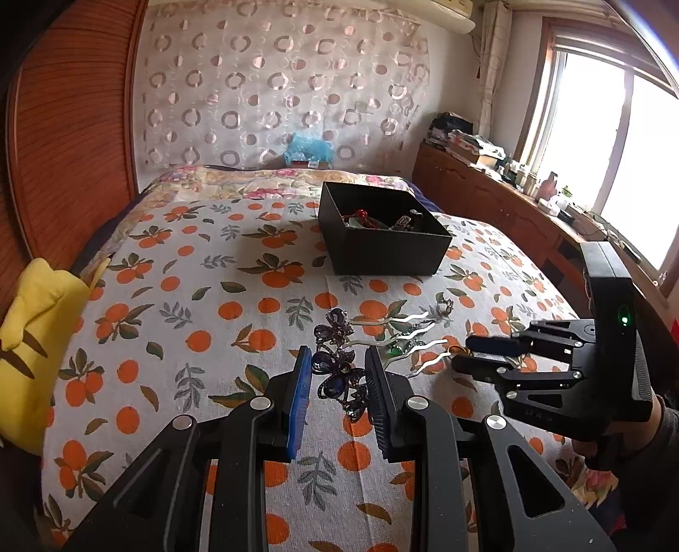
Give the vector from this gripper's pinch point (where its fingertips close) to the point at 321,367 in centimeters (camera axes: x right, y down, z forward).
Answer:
(-0.9, 0.6, 0.1)

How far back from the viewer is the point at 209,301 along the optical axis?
214 millimetres

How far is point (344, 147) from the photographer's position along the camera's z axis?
6.317ft

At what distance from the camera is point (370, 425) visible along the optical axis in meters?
0.159

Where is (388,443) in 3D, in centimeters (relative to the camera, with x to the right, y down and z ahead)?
(1.5, 4.6, 6.7)

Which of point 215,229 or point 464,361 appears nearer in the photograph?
point 464,361

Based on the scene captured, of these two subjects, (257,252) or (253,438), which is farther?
(257,252)

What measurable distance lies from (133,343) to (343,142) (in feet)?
7.036

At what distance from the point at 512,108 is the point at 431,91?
71.4 centimetres

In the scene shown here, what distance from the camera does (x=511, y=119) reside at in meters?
1.409

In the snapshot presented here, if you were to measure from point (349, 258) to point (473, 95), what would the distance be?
2428 millimetres

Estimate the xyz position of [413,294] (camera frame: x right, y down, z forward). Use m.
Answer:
(0.080, 0.005, 0.273)

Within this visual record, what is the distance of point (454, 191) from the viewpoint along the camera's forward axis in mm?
1718

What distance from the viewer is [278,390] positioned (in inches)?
3.60

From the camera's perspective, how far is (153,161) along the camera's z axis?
1.523 meters

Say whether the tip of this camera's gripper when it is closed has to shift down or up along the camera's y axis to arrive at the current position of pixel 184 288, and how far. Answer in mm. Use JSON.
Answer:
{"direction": "up", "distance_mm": 35}

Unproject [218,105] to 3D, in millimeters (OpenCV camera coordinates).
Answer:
(-895, -1360, 1428)

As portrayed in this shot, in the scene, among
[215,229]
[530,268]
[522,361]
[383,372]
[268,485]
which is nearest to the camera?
[383,372]

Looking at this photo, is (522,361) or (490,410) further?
(522,361)

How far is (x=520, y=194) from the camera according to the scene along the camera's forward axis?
4.087 feet

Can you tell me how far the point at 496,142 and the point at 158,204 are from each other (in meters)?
2.350

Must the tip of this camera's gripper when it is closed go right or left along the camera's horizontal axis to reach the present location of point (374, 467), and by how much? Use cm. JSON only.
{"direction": "right", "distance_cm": 2.2}

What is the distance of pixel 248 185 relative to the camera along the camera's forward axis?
1140 mm

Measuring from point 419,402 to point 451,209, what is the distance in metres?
1.996

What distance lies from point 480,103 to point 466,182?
835 millimetres

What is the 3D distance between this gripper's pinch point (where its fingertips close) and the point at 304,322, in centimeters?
9.3

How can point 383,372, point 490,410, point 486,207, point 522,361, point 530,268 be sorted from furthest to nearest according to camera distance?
point 486,207 → point 530,268 → point 522,361 → point 490,410 → point 383,372
